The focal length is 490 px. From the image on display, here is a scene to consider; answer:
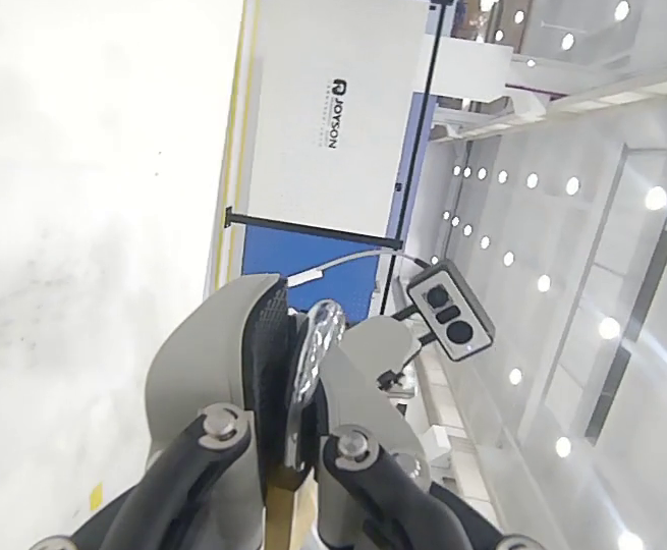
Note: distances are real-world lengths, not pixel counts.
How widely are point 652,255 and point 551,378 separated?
2.129 meters

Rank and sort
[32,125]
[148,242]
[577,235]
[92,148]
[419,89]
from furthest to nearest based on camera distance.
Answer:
1. [577,235]
2. [419,89]
3. [148,242]
4. [92,148]
5. [32,125]

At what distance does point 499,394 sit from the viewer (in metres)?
7.949

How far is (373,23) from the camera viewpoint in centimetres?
307.8

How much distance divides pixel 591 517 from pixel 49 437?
746.1 cm

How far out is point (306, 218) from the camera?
11.393 feet

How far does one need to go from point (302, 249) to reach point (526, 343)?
5.354 meters

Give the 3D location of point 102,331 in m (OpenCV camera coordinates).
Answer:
(-0.199, 0.048, 0.403)

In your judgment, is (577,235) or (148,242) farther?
(577,235)

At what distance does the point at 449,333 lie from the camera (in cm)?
34.9

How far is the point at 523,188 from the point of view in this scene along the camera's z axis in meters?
8.336

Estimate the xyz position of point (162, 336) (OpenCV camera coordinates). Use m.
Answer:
(-0.203, 0.073, 0.563)

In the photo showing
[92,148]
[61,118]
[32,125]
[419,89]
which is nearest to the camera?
[32,125]

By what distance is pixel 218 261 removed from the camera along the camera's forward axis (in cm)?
358.9

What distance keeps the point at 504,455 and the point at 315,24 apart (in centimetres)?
681.2

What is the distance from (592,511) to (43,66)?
7.585 metres

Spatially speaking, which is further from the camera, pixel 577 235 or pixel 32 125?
pixel 577 235

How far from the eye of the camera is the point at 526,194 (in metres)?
8.291

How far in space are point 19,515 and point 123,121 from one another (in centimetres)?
31.1

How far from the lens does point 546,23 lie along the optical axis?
757.4 centimetres

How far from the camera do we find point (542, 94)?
7.684m

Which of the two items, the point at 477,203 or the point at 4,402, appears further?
the point at 477,203

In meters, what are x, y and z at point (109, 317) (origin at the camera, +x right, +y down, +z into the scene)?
(-0.196, 0.036, 0.410)
